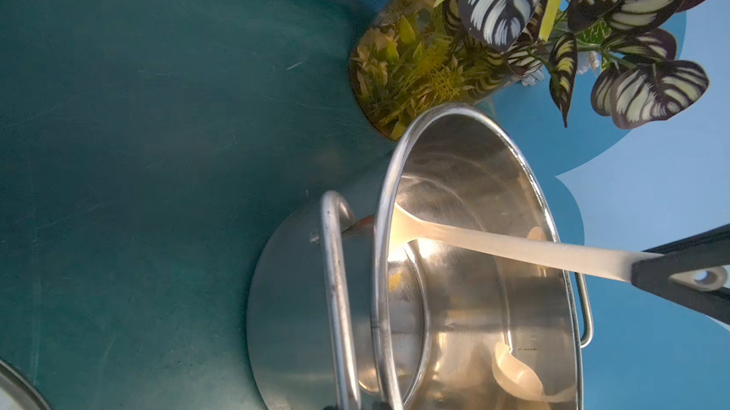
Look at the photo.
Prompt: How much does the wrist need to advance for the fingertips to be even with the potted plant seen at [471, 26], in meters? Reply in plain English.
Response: Looking down the gripper's axis, the fingertips are behind the potted plant seen at [471, 26] by 0.182 m.

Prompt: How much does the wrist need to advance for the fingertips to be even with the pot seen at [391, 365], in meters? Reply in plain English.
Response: Looking down the gripper's axis, the fingertips are behind the pot seen at [391, 365] by 0.009 m.

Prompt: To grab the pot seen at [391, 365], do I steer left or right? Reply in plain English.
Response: To center on the pot seen at [391, 365], the arm must translate right.

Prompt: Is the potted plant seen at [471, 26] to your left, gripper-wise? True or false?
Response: False

